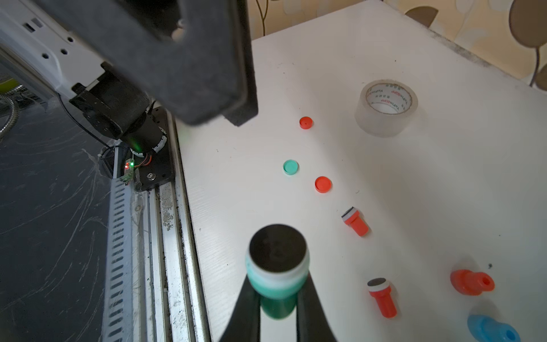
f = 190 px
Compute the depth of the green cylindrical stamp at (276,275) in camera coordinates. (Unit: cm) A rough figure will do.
7 cm
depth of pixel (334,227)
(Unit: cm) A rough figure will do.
29 cm
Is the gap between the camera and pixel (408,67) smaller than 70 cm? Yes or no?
yes
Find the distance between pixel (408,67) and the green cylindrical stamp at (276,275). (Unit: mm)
538 mm
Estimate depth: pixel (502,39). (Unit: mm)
416 mm
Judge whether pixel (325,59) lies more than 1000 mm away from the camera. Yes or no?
no
